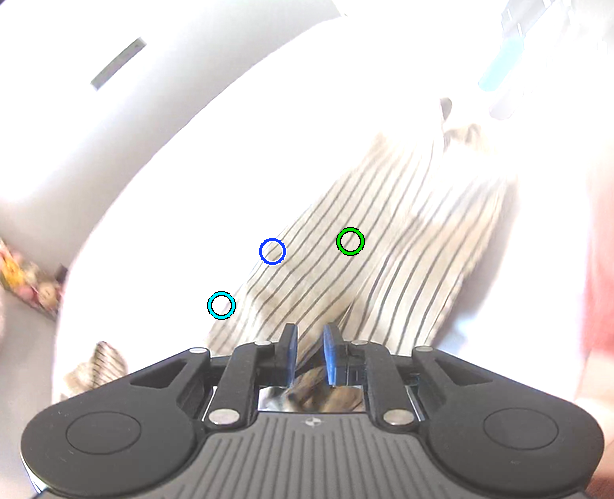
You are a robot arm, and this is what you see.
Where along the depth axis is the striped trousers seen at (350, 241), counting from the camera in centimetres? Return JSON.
{"result_cm": 23.6}
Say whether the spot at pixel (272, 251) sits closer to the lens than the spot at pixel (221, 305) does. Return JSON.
{"result": true}
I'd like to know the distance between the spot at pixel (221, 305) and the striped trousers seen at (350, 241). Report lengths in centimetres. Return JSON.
{"result_cm": 18.8}
